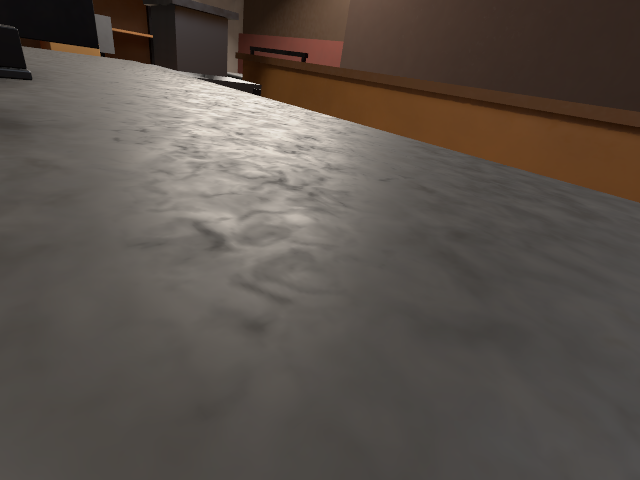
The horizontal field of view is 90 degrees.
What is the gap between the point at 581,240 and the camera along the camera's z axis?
0.998 ft

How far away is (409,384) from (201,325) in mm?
89

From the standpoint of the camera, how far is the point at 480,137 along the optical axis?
1661 millimetres

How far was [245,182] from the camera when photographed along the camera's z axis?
307 mm

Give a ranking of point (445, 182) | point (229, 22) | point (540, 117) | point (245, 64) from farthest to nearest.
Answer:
point (229, 22) > point (245, 64) > point (540, 117) > point (445, 182)

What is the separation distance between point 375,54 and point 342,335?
5.60m

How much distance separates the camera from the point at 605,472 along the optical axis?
4.21 inches

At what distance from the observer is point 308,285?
175 mm

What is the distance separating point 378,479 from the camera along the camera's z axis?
0.311 feet

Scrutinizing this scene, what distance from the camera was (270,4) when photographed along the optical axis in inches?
247.67

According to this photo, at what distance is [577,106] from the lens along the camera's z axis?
132.5 cm

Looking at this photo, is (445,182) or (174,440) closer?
(174,440)

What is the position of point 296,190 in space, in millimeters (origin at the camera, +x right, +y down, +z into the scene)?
(-22, -47, 308)

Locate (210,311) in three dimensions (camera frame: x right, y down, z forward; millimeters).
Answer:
(-50, 32, 146)

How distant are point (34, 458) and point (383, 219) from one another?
0.24 meters

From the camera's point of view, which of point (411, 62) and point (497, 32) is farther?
point (411, 62)

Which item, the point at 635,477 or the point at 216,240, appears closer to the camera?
the point at 635,477

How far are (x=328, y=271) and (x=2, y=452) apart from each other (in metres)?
0.14

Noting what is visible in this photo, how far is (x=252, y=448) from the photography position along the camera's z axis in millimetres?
97

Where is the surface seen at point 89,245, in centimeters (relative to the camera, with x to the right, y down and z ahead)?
(-12.7, 0.3, 17.7)

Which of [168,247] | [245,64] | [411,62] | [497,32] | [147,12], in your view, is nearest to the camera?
[168,247]

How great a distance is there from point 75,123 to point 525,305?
515mm

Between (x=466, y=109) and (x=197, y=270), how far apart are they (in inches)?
73.04
